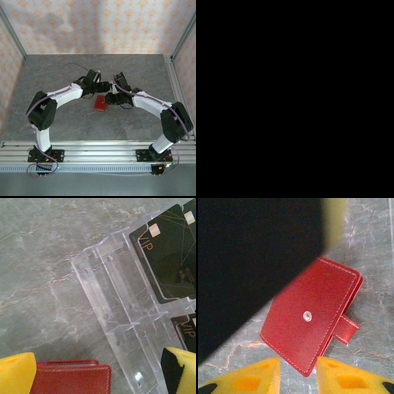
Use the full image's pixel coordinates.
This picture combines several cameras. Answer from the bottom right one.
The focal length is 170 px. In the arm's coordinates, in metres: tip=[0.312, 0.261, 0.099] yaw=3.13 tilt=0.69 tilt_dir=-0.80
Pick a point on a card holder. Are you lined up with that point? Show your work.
Card holder: at (311, 315)
Where the gripper would land if it went straight down: (335, 341)
Error right in the image ≈ -0.019 m
Error up in the image ≈ 0.023 m
Image right, in the arm's axes = (cos(yaw), sin(yaw)) = (cos(3.13), sin(3.13)) = (-1.000, 0.012)
Image up, in the arm's axes = (-sin(yaw), cos(yaw)) = (-0.012, -1.000)
Move = error right * image right + error up * image up = -0.019 * (-1.000, 0.012) + 0.023 * (-0.012, -1.000) = (0.019, -0.023) m
Goal = tip + move = (0.312, 0.261) + (0.019, -0.023) = (0.331, 0.238) m
Distance to move = sqrt(0.019^2 + (-0.023)^2) = 0.030 m
Lined up (within 0.02 m)? 0.030 >= 0.02, so no
